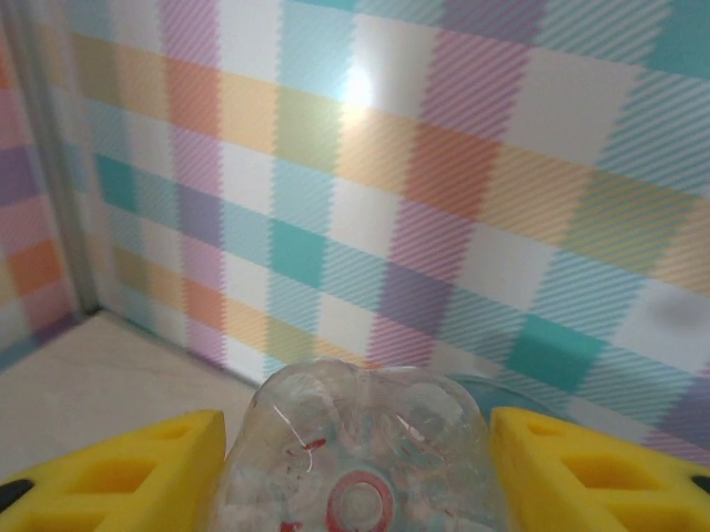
the spot at pixel (60, 303) distance from viewpoint: 86 centimetres
camera-nearest of the spot at pixel (617, 89) and the spot at pixel (327, 203): the spot at pixel (617, 89)
distance camera to the spot at pixel (703, 317): 42 centimetres
range to the spot at pixel (510, 63): 40 centimetres
the spot at pixel (658, 457) depth estimate: 7 centimetres
